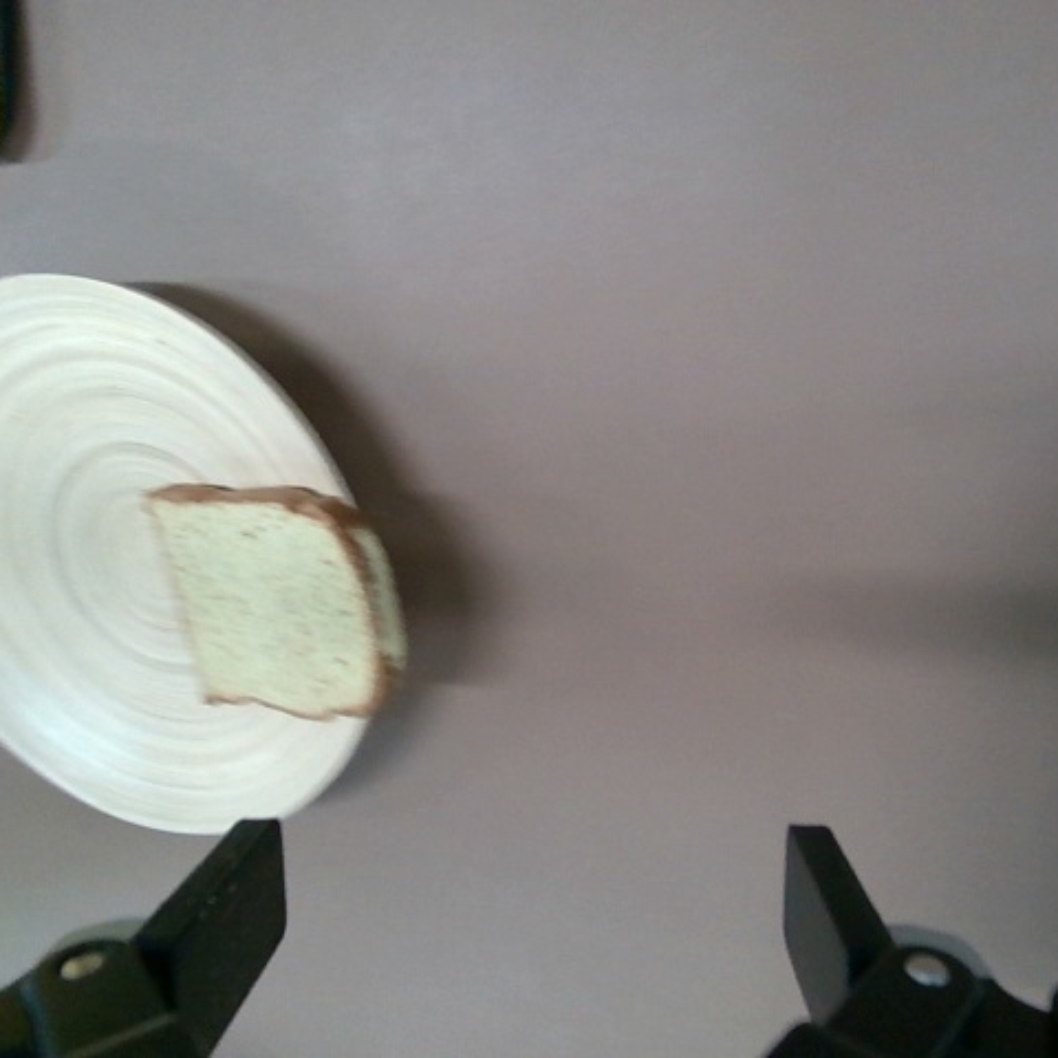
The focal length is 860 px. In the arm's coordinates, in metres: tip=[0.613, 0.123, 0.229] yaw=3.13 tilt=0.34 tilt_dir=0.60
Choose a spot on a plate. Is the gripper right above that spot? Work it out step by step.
Plate: at (51, 397)
Spot straight below the gripper: (712, 514)
Offset right in the image ≈ -0.334 m
Offset up in the image ≈ 0.045 m
Image right, in the arm's axes = (cos(yaw), sin(yaw)) = (cos(3.13), sin(3.13)) = (-1.000, 0.012)
Image up, in the arm's axes = (-sin(yaw), cos(yaw)) = (-0.012, -1.000)
Move = offset right * image right + offset up * image up = -0.334 * (-1.000, 0.012) + 0.045 * (-0.012, -1.000) = (0.333, -0.049) m
Target = tip + move = (0.613, 0.123) + (0.333, -0.049) = (0.946, 0.074) m
Length of the move = sqrt(0.333^2 + (-0.049)^2) = 0.337 m
Lined up (within 0.02 m)? 0.337 >= 0.02, so no
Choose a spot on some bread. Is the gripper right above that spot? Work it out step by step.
Bread: at (281, 574)
Spot straight below the gripper: (712, 514)
Offset right in the image ≈ -0.191 m
Offset up in the image ≈ -0.028 m
Image right, in the arm's axes = (cos(yaw), sin(yaw)) = (cos(3.13), sin(3.13)) = (-1.000, 0.012)
Image up, in the arm's axes = (-sin(yaw), cos(yaw)) = (-0.012, -1.000)
Move = offset right * image right + offset up * image up = -0.191 * (-1.000, 0.012) + (-0.028) * (-0.012, -1.000) = (0.191, 0.026) m
Target = tip + move = (0.613, 0.123) + (0.191, 0.026) = (0.804, 0.149) m
Length of the move = sqrt(0.191^2 + 0.026^2) = 0.193 m
Lined up (within 0.02 m)? 0.193 >= 0.02, so no
